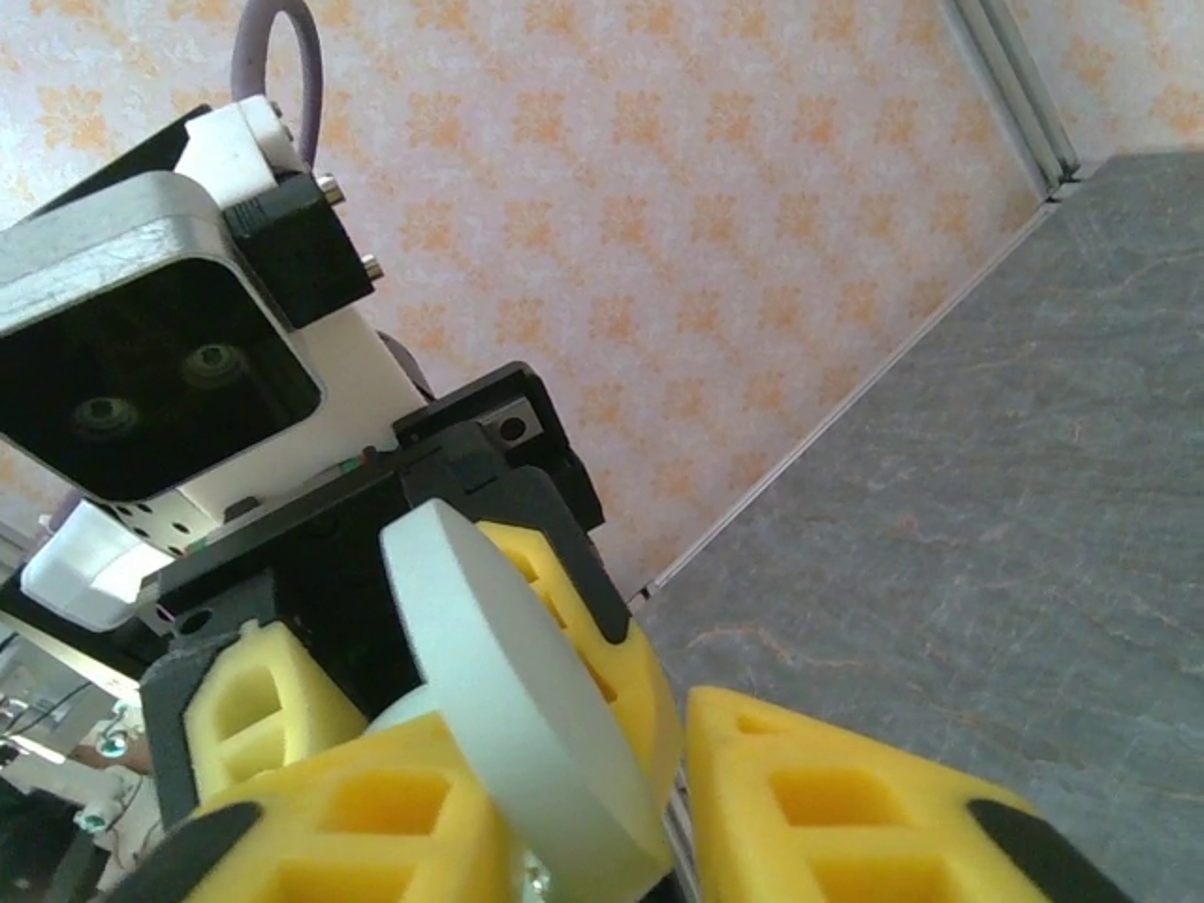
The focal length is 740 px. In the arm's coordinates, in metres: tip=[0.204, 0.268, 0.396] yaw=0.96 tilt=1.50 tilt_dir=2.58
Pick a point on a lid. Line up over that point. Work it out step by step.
Lid: at (508, 695)
Spot straight below the gripper: (612, 721)
Offset right in the picture ≈ 0.006 m, ignoring height (the point only appears left of the landing spot because of the viewpoint)
Offset up in the picture ≈ -0.015 m, ignoring height (the point only appears above the landing spot because of the viewpoint)
Picture right, in the arm's axes = (cos(yaw), sin(yaw)) = (cos(0.96), sin(0.96)) = (0.574, 0.819)
Picture up, in the arm's axes = (-sin(yaw), cos(yaw)) = (-0.819, 0.574)
Move = offset right × picture right + offset up × picture up = 0.006 × (0.574, 0.819) + (-0.015) × (-0.819, 0.574) = (0.016, -0.004) m
Target = tip + move = (0.204, 0.268) + (0.016, -0.004) = (0.220, 0.264) m
Distance to move = √(0.016² + (-0.004)²) = 0.016 m
Lined up already (within 0.02 m)? 0.016 < 0.02, so yes
